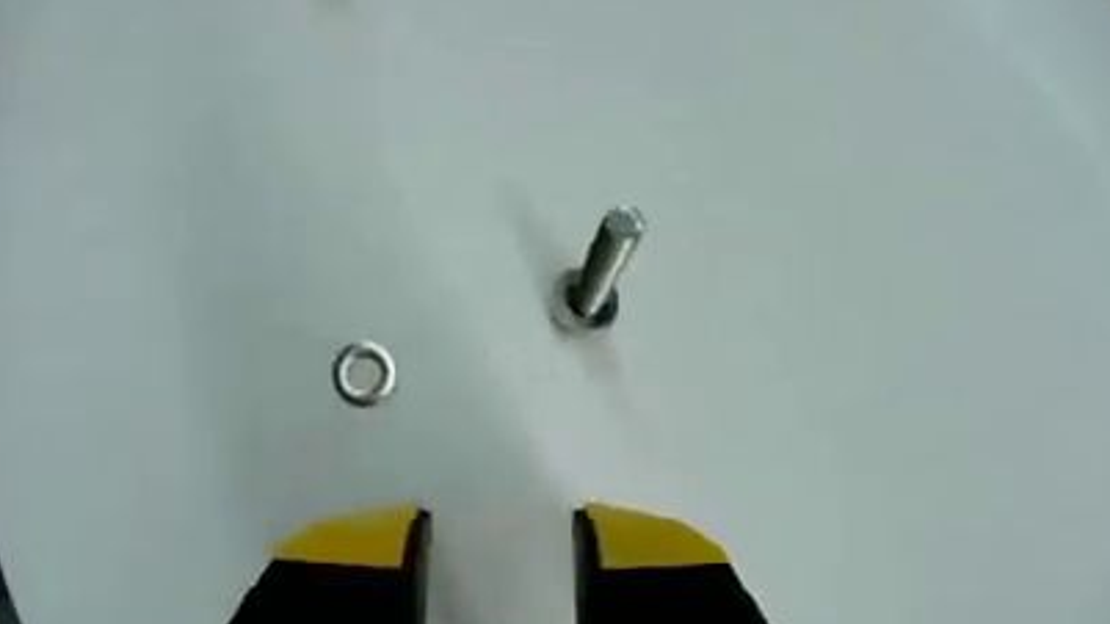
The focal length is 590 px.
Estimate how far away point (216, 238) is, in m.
0.184
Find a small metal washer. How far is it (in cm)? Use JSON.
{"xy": [357, 352], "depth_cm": 16.9}
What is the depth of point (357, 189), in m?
0.192
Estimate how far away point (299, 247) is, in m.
0.183
